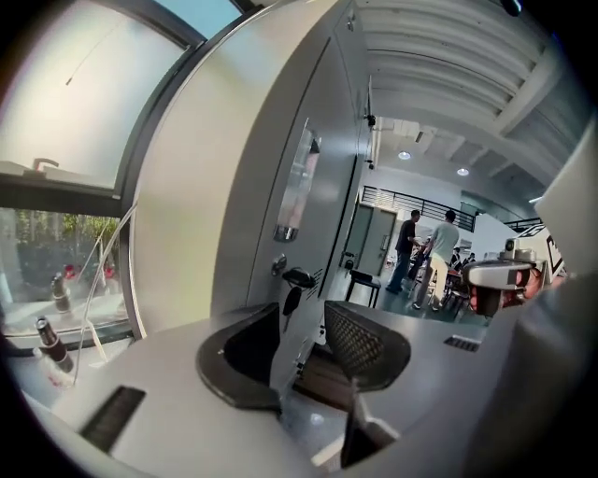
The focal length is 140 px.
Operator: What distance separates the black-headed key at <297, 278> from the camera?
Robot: The black-headed key at <297, 278> sits about 12.7 centimeters away.
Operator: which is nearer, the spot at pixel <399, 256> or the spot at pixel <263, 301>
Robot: the spot at pixel <263, 301>
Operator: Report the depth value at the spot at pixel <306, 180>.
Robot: It's roughly 13.5 centimeters from the lens.
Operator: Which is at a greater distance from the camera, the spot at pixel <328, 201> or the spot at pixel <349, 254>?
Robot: The spot at pixel <349, 254> is farther.
